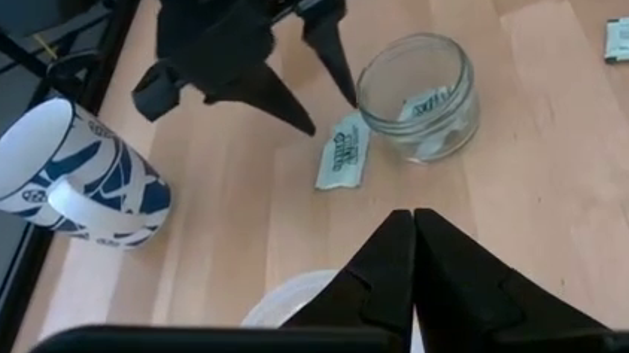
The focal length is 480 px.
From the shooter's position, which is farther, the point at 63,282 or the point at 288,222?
the point at 63,282

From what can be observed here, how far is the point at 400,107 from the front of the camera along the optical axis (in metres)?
0.307

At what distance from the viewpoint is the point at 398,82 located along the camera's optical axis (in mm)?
303

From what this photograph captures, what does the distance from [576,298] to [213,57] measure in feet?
0.697

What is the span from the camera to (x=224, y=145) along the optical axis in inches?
16.41

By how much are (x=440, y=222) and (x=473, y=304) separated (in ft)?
0.107

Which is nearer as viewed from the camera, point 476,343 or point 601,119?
point 476,343

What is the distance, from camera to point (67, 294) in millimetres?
417

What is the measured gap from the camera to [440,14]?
368 mm

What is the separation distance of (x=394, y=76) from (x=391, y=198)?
7.7cm

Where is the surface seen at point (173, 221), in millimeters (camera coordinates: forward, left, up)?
(399, 111, -35)

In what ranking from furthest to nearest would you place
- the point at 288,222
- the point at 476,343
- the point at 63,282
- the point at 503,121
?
1. the point at 63,282
2. the point at 288,222
3. the point at 503,121
4. the point at 476,343

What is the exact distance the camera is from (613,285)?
0.217 metres

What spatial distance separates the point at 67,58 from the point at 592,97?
58.1cm

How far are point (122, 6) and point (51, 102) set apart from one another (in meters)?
0.345

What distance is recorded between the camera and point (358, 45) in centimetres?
39.8

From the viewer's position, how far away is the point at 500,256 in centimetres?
25.2

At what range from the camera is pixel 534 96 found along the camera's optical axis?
11.37 inches

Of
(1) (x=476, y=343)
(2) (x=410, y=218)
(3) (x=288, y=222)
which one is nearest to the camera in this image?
(1) (x=476, y=343)

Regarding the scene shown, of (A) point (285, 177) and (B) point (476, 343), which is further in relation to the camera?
(A) point (285, 177)

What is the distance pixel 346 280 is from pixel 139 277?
13.64 inches

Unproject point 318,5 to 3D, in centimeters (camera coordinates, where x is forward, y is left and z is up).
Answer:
(27.4, -0.2, 9.9)

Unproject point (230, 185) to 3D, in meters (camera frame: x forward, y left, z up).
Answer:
(0.388, 0.065, -0.007)
